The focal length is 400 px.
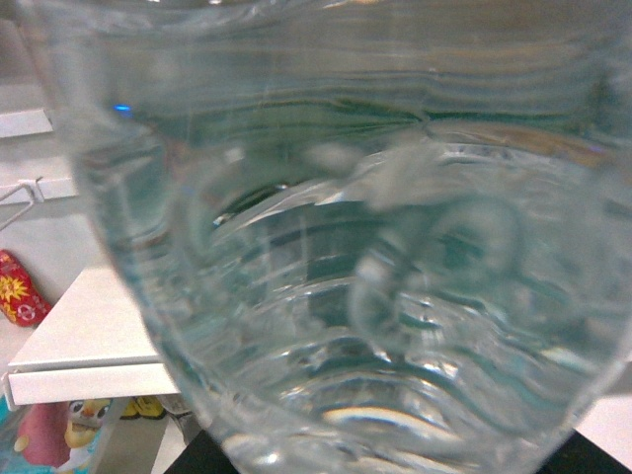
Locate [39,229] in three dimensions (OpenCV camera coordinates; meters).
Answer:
(-0.476, -0.028, 0.652)

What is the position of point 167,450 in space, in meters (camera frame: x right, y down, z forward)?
(-0.224, 0.294, 0.561)

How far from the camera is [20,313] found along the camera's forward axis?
0.717m

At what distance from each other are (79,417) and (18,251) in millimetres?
341

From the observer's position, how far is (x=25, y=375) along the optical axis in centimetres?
33.1

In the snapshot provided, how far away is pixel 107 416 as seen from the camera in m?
0.528

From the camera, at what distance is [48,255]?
26.94 inches

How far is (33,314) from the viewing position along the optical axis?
722 millimetres

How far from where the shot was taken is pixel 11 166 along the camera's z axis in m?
0.580

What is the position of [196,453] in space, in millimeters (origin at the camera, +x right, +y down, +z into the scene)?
(-26, 42, 79)

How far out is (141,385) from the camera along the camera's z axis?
0.331 meters

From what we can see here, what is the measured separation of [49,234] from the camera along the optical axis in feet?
2.161

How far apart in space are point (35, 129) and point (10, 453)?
0.417m

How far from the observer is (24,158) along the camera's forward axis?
0.576 m
